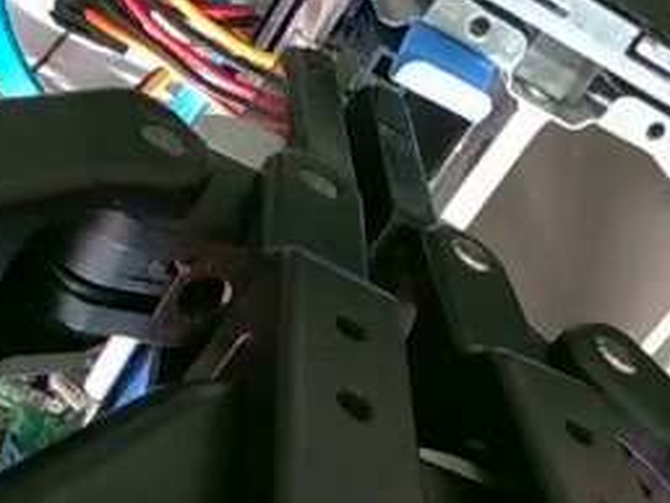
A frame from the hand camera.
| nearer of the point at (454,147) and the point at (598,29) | The point at (598,29) |
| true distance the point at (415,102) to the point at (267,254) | 8.2 centimetres |
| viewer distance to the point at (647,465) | 11.2 centimetres |
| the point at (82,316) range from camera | 10.9 centimetres |
